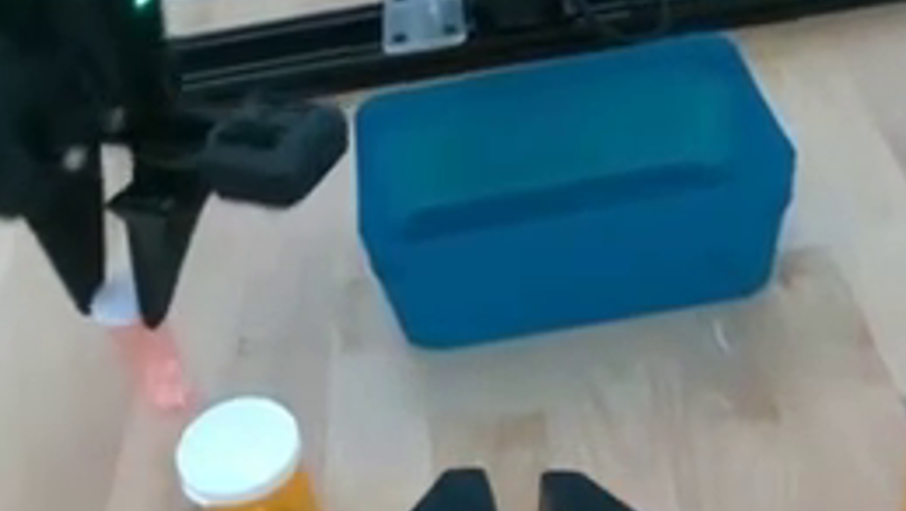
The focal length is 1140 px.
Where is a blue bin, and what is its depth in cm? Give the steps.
Pixel: (571, 180)
Opposite edges: (363, 229), (790, 153)
Size in the image = √((790 - 363)² + (229 - 153)²) = 434 px
Physical size ≈ 17.9 cm
Distance from the camera = focal length · physical size / size in the image = 1140 · 17.9 / 434 = 47.0 cm
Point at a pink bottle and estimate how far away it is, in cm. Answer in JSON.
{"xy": [145, 341], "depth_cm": 47.9}
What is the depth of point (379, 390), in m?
0.51
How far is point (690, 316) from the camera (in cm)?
50.3
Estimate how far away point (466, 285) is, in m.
0.49
